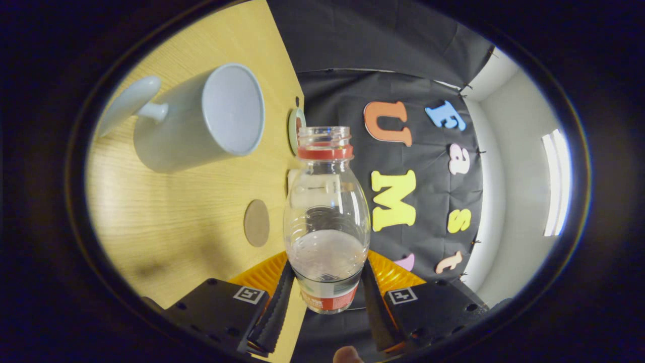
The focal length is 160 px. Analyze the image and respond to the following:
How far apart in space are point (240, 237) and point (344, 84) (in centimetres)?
107.7

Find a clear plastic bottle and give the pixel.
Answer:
[326,211]

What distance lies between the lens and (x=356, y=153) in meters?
0.85

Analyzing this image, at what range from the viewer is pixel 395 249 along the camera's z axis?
2.780 ft

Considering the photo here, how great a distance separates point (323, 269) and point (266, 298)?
0.04m

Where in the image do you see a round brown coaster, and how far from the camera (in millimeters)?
(256, 223), 294 millimeters

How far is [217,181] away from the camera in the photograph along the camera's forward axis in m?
0.20

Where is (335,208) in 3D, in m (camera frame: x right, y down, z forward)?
(0.004, 0.013, 0.089)

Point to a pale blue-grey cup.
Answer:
[201, 121]

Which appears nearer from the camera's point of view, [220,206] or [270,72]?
[220,206]

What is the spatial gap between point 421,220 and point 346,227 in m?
0.99

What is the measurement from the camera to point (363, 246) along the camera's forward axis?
0.10 meters

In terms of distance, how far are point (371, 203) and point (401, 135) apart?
0.51 metres

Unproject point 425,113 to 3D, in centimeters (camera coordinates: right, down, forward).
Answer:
(69.0, -60.4, 91.5)

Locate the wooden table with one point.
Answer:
[166,227]

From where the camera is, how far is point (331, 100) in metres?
0.84

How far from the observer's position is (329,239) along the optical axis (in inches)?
3.53

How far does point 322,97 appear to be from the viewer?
2.777 feet

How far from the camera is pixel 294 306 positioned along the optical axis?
1.302 ft

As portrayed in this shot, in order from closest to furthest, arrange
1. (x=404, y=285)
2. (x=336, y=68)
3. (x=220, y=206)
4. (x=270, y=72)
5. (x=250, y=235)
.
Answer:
(x=404, y=285) → (x=220, y=206) → (x=250, y=235) → (x=270, y=72) → (x=336, y=68)

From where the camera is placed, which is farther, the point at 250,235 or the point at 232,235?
the point at 250,235
